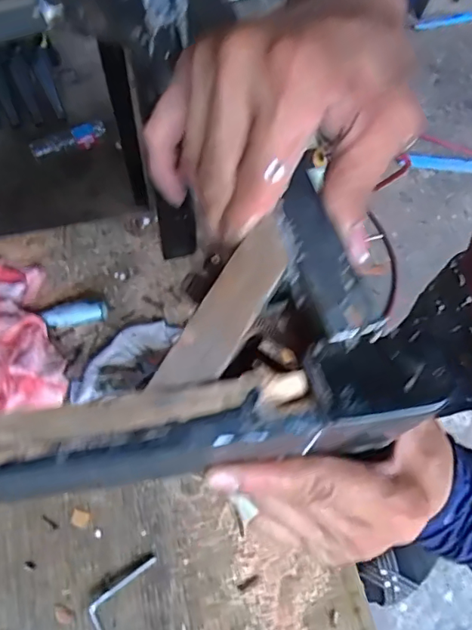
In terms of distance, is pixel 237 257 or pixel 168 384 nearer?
pixel 168 384

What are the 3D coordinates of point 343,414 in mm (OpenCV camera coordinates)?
(37, 34, 179)

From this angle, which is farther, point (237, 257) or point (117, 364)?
point (117, 364)

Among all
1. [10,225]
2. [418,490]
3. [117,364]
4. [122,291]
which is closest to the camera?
[418,490]

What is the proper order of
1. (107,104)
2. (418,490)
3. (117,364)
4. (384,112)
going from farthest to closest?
1. (107,104)
2. (117,364)
3. (418,490)
4. (384,112)

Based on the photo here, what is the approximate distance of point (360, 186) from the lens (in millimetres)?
207

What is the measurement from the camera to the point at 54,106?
1.543 meters

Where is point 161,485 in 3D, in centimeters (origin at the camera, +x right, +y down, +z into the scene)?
(-8.6, 19.0, 57.1)

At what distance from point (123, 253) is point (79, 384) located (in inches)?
8.05

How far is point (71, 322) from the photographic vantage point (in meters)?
0.644

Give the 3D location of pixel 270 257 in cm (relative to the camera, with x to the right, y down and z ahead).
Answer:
(1.4, -2.5, 21.0)

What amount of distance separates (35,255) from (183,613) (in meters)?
0.492

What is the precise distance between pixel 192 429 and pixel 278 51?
14.0 centimetres

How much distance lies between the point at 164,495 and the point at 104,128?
3.889ft

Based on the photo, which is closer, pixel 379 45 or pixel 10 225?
pixel 379 45

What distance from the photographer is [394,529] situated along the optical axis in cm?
23.1

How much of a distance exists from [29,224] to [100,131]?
0.356 metres

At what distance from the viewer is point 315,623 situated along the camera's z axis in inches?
20.52

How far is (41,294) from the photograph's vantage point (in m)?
0.676

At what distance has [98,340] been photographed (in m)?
0.653

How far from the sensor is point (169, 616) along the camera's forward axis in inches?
20.42

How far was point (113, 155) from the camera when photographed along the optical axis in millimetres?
1467

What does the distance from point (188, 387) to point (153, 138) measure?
0.128m
